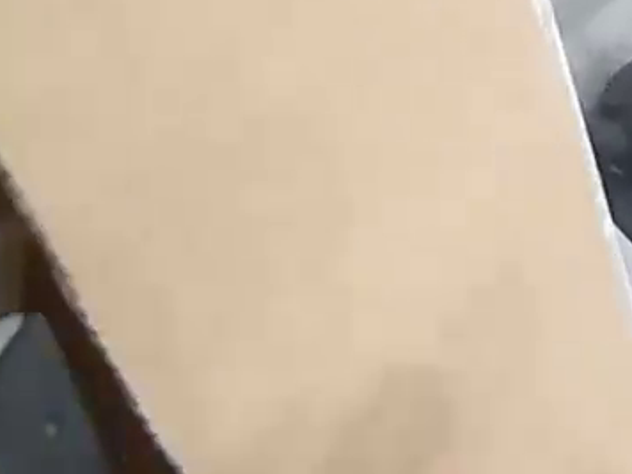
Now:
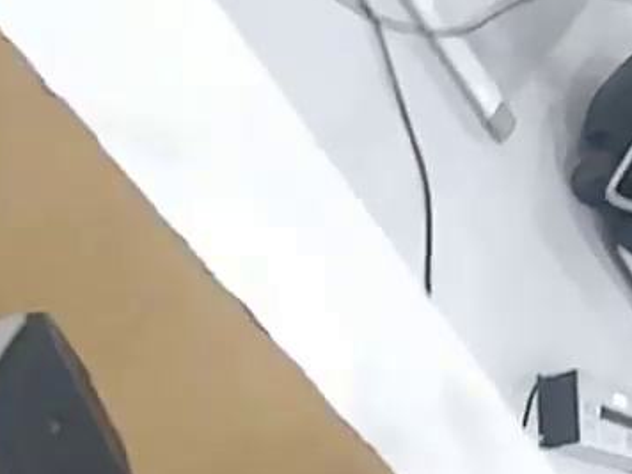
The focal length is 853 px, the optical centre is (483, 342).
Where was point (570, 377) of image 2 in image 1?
hidden
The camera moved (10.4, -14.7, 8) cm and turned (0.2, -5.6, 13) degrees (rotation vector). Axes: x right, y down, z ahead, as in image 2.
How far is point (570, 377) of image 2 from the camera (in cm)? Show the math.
In image 1: hidden, so can't triangulate
Depth by eye ~ 144.1 cm
